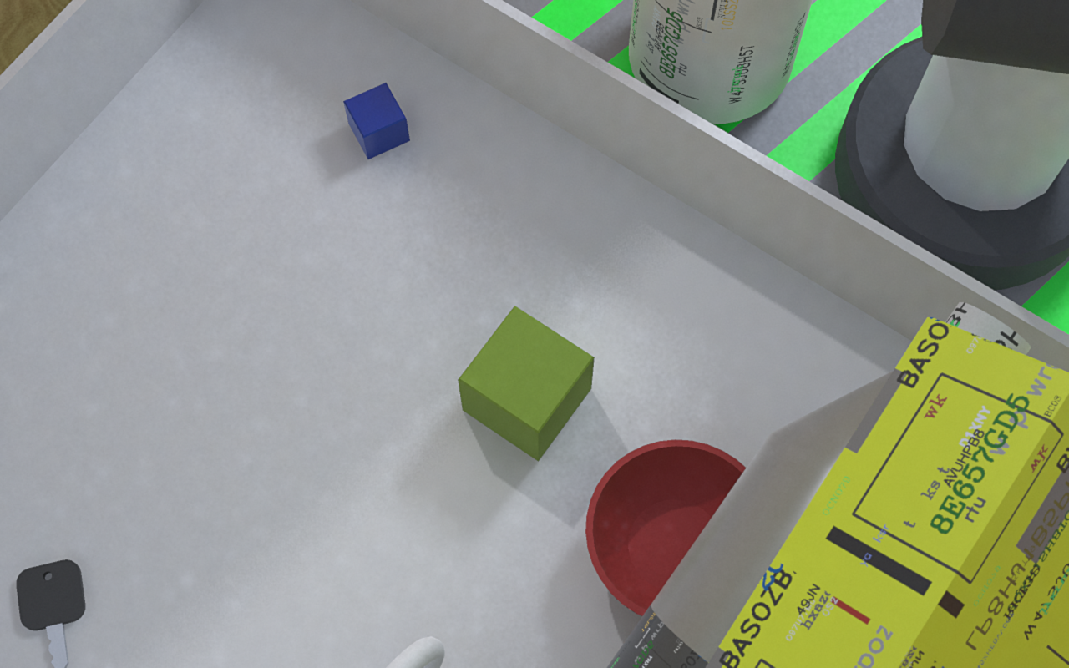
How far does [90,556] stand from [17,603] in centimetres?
3.6

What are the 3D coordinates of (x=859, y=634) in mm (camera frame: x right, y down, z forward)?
(91, 84, 415)

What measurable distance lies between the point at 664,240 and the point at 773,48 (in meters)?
0.103

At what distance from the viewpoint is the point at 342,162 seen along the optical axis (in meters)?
0.725

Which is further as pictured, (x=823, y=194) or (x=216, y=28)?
(x=216, y=28)

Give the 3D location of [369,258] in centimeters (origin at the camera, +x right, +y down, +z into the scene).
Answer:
(-7.9, -3.6, 70.5)

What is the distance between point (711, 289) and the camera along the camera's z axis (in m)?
0.699

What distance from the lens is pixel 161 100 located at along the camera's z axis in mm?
738

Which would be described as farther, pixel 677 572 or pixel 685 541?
pixel 685 541

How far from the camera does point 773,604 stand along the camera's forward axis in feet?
1.432

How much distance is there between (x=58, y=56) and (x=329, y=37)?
13.7 cm

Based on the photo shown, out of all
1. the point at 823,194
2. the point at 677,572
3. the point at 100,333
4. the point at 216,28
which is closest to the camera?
the point at 677,572

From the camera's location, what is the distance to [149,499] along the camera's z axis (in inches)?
26.05

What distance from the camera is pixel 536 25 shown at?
26.33 inches

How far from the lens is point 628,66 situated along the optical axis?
748mm

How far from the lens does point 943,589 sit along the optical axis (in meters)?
0.406

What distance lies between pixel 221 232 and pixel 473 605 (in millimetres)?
219
